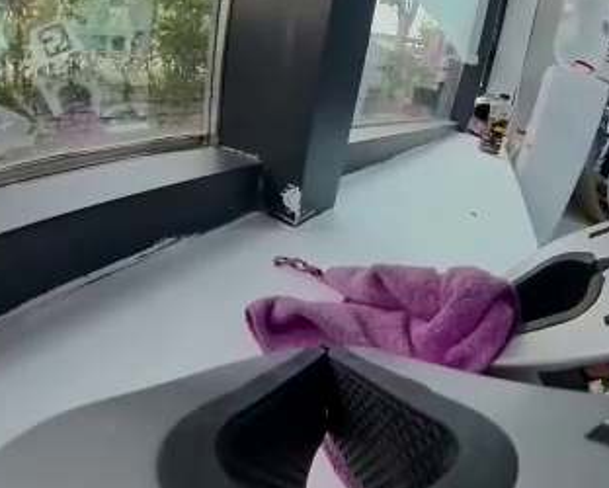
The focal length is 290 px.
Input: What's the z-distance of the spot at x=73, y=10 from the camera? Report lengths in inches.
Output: Around 5.8 inches.
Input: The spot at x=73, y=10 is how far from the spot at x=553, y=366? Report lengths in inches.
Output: Around 14.0 inches.
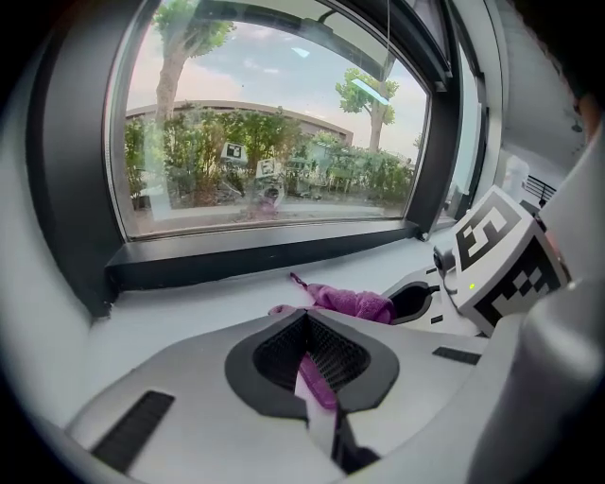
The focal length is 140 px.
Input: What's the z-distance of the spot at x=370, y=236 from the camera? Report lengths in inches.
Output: Around 13.5 inches.
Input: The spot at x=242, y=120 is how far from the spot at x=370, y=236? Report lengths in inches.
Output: Around 14.5 inches.
